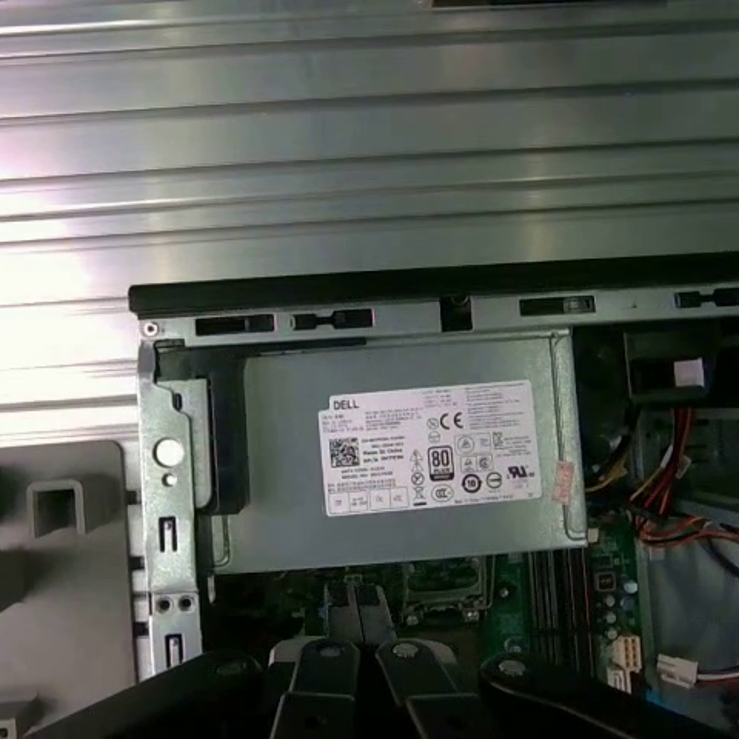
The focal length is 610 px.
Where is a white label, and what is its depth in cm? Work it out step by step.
Location: (425, 447)
Edges: (323, 457), (534, 438)
Apparent size = √((534 − 323)² + (457 − 438)²) = 212 px
Physical size ≈ 7.6 cm
Depth = focal length × physical size ÷ apparent size = 610 × 7.6 ÷ 212 = 21.9 cm
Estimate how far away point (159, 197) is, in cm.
38.0
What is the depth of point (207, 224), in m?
0.38
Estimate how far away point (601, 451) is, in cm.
36.6
